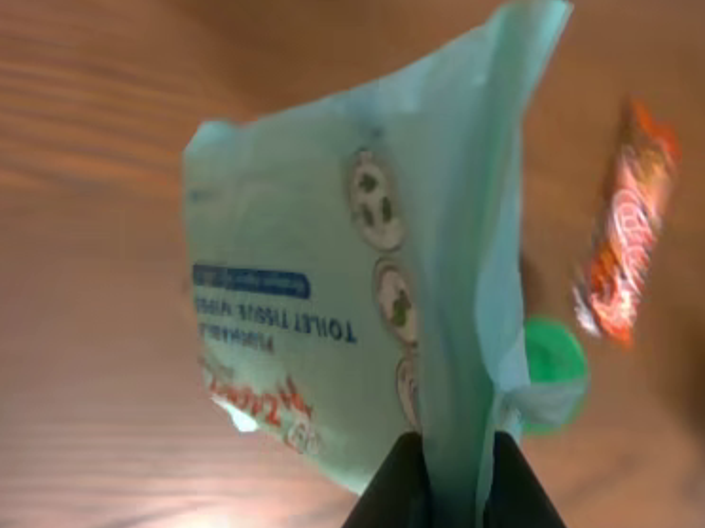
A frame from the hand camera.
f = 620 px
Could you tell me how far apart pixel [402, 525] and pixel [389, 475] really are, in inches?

0.4 in or so.

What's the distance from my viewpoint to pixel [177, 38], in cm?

That's 39.5 cm.

